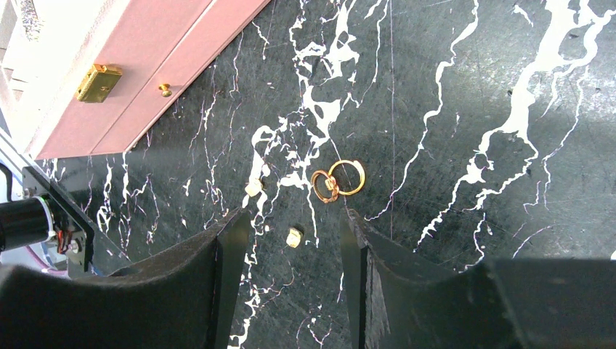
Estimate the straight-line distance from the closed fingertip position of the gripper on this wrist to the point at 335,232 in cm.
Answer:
6.2

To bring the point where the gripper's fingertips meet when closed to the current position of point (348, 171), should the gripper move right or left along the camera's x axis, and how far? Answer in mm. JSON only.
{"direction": "right", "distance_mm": 32}

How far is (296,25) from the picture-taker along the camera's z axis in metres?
0.195

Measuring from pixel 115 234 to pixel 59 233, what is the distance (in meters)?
0.137

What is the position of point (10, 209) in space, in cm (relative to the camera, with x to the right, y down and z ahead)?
(-37.7, 3.9, 39.4)

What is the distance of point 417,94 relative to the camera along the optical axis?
6.43 inches

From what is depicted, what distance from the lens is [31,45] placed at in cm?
21.6

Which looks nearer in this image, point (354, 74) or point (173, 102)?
point (354, 74)

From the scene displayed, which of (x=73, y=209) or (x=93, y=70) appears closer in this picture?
(x=93, y=70)

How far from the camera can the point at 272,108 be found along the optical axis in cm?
21.4

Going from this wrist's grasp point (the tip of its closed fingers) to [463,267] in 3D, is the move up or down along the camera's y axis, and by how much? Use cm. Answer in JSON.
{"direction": "down", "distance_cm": 2.9}

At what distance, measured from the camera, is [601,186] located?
0.427ft

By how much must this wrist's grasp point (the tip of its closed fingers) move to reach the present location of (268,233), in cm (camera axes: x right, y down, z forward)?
(-2.2, 2.3, 8.4)

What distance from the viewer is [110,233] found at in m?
0.368

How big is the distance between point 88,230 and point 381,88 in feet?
1.335

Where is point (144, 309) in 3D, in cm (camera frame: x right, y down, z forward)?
(-2.8, 2.2, 5.3)

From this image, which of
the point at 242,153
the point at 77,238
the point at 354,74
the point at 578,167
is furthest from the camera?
the point at 77,238

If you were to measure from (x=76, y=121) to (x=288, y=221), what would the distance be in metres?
0.172

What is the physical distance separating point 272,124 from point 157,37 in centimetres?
8.6

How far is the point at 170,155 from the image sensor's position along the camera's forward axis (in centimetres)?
28.2

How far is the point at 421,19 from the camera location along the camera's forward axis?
157 millimetres

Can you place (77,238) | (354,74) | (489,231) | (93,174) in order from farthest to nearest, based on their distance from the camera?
(77,238)
(93,174)
(354,74)
(489,231)

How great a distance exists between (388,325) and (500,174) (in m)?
0.119

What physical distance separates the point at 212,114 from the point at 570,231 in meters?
0.231

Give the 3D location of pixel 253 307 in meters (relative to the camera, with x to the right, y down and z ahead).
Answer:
(-0.044, 0.105, 0.255)

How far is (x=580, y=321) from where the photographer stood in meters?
0.030
